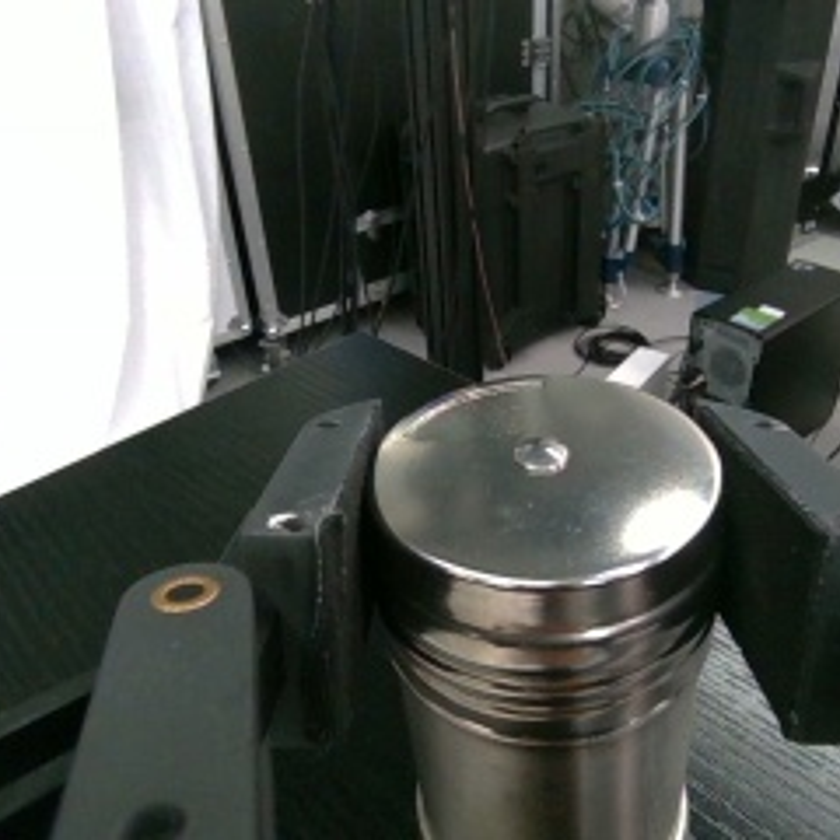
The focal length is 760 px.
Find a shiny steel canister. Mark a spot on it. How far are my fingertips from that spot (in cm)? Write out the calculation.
Where the fingertips would meet: at (528, 462), depth ≈ 11.2 cm
Shiny steel canister: at (547, 477), depth ≈ 7.8 cm
Forward = object depth − fingertip depth = 7.8 − 11.2 = -3.4 cm
Right of the fingertips ≈ -0.1 cm
Down from the fingertips ≈ 0.0 cm
Straight-line distance = √(forward² + right² + down²) = √((-3.4)² + (-0.1)² + 0.0²) = 3.4 cm
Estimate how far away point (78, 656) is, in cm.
17.8
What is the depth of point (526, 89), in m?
2.188
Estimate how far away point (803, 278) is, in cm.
162.0
